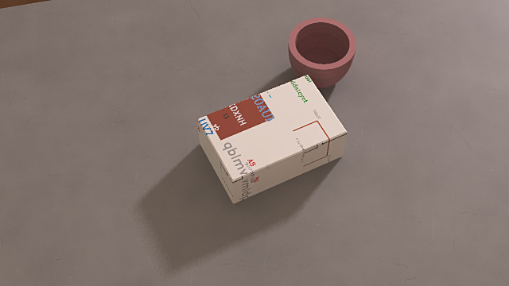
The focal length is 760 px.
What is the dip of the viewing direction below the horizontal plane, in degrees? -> 57
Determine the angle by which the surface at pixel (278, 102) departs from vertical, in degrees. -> 90
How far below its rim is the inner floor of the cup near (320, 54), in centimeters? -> 2.9
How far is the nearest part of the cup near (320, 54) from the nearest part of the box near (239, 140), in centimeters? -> 0.4
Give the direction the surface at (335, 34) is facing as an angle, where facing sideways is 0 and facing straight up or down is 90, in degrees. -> 4
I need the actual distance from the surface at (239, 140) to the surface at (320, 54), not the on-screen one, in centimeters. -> 11.9
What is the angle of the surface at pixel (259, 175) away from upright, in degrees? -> 0
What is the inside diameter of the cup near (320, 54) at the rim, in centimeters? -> 4.1
